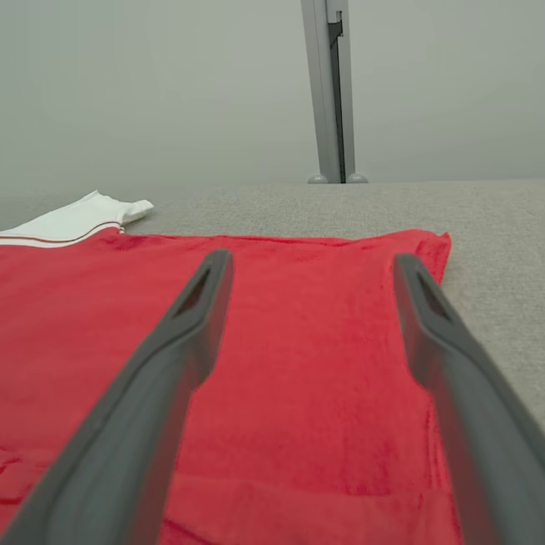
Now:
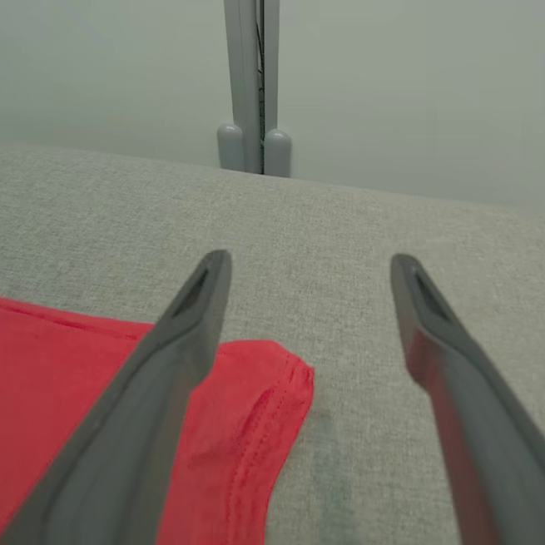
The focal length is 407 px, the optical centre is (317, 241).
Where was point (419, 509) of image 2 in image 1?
[533, 303]
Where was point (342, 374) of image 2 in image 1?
[462, 253]
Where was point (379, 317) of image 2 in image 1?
[478, 228]
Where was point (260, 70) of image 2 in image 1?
[338, 130]
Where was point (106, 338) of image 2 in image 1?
[305, 249]
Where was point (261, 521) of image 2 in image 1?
hidden
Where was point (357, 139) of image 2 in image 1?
[421, 171]
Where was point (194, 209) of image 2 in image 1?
[330, 195]
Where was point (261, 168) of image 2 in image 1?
hidden
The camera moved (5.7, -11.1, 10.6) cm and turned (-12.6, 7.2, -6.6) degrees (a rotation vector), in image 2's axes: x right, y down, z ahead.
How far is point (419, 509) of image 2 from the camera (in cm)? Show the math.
Same point in image 1: (533, 303)
Lens distortion: small
Corrected for the turn = (533, 303) rotated by (12.6, -7.2, 6.6) degrees = (466, 232)
Disparity in y = 232 - 509 = -277 px
Pixels from centre = 232 - 241 = -9 px
Depth = (focal length * move down - pixels from centre * move ahead) / disparity = (407 * (-11.1) - (-9) * 10.6) / (-277) = (-4517.7 - (-95.4)) / (-277) = -4422.3 / (-277) = 16.0 cm
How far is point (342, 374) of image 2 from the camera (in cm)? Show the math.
Same point in image 1: (462, 253)
Lens distortion: small
Corrected for the turn = (462, 253) rotated by (12.6, -7.2, 6.6) degrees = (411, 177)
Disparity in y = 177 - 374 = -197 px
Pixels from centre = 177 - 241 = -64 px
Depth = (focal length * move down - pixels from centre * move ahead) / disparity = (407 * (-11.1) - (-64) * 10.6) / (-197) = (-4517.7 - (-678.4)) / (-197) = -3839.3 / (-197) = 19.5 cm
